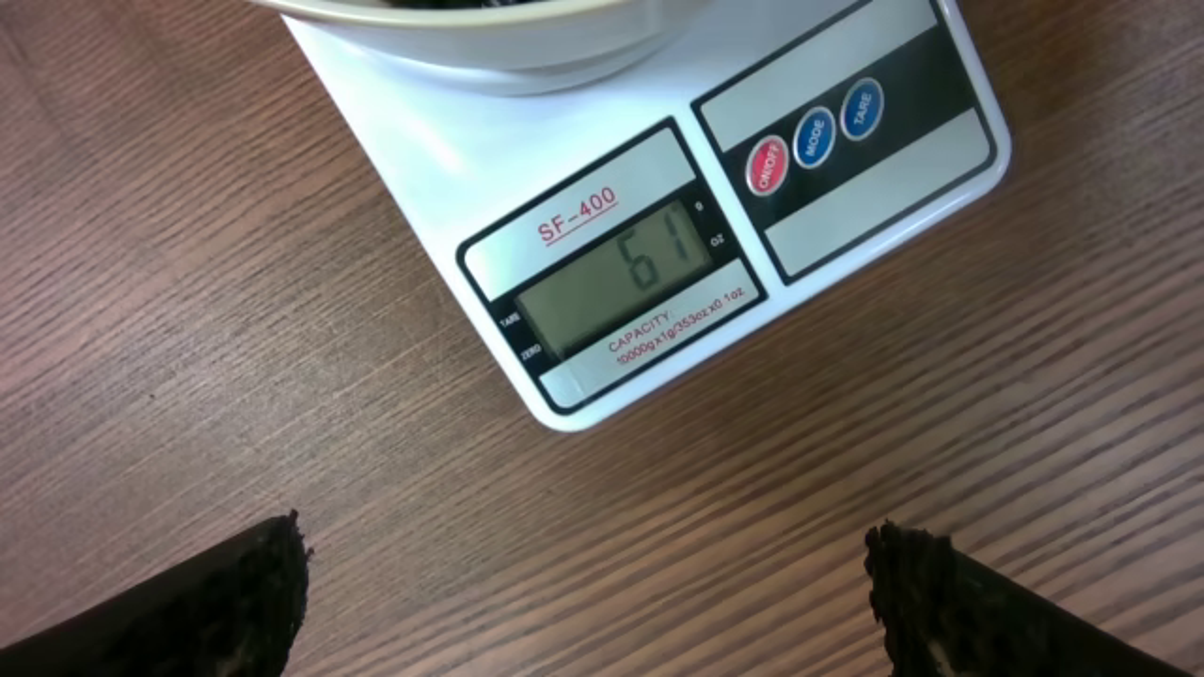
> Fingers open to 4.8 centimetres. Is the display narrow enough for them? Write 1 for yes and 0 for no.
1
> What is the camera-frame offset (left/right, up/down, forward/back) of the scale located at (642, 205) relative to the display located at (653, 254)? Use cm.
0.3 to the left, 1.3 up, 0.3 back
